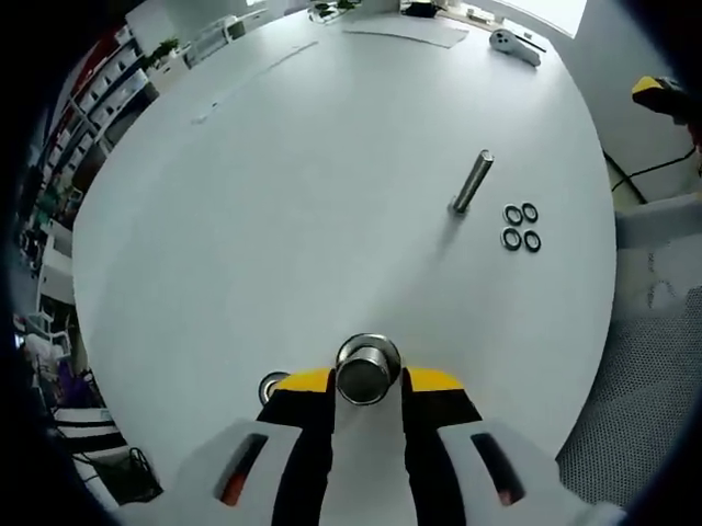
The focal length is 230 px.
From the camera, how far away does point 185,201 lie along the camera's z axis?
18.8 cm

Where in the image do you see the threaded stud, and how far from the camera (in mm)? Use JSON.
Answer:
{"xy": [472, 182], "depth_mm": 128}

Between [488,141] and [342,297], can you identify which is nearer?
[342,297]

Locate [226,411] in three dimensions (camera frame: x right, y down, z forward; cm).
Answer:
(-10.6, 11.2, 12.8)

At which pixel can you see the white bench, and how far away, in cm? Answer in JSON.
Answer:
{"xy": [307, 185], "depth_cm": 17.8}

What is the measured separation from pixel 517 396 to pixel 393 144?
229mm

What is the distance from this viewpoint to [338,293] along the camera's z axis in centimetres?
15.1

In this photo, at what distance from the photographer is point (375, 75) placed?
0.757ft

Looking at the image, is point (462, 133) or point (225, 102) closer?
point (462, 133)

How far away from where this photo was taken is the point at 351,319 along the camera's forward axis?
145 mm

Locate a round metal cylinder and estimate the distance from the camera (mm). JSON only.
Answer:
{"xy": [368, 369], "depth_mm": 74}

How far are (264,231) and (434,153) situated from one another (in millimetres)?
158

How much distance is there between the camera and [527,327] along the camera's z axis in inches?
5.28

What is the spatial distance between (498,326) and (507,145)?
182mm

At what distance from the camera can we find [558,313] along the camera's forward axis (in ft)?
0.438

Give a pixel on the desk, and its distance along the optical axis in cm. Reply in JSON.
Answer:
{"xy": [274, 197], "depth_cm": 17.7}

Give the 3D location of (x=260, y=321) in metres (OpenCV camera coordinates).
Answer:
(-0.073, 0.039, 0.148)

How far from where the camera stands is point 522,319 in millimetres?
136

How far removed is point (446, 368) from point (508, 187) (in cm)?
15.8

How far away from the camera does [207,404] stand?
0.129m

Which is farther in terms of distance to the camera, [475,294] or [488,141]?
[488,141]
